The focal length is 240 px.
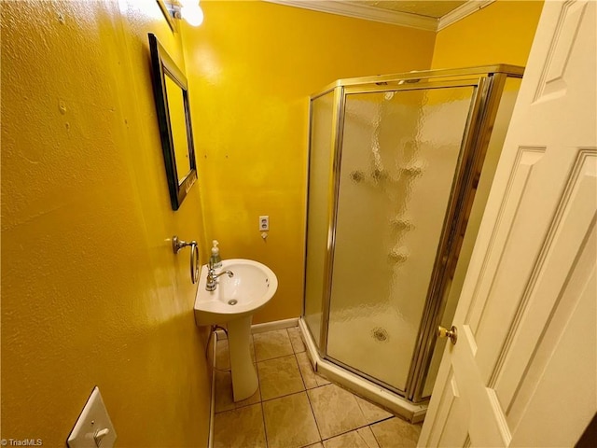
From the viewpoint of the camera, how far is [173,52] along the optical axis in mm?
1025

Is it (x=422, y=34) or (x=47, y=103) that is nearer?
(x=47, y=103)

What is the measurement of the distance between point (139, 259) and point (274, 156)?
1.24 metres

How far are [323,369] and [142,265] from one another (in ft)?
5.04

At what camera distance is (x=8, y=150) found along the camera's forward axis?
226mm

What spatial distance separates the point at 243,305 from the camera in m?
1.24

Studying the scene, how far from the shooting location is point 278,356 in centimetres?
183

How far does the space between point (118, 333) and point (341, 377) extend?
1562mm

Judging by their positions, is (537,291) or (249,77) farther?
(249,77)

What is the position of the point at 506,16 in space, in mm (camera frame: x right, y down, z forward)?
(1069, -1064, 1223)

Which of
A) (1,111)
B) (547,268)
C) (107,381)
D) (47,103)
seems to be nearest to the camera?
(1,111)

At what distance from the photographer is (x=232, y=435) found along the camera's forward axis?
1.34 metres

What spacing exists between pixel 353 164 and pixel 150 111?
100cm

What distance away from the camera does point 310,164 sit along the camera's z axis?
1.70 meters

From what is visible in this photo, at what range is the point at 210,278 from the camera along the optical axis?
4.52ft

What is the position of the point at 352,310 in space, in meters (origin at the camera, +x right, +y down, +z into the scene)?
(0.36, 0.58, 1.60)

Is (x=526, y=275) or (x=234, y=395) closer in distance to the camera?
(x=526, y=275)

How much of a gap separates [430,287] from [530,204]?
811 mm

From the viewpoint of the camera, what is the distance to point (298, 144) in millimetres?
1647

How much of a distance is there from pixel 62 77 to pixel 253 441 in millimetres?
1715

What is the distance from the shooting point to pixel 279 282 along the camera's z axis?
1.96 metres

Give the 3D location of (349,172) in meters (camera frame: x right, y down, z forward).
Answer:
(0.29, -0.30, 1.37)

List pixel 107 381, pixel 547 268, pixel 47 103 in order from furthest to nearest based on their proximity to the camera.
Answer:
pixel 547 268, pixel 107 381, pixel 47 103
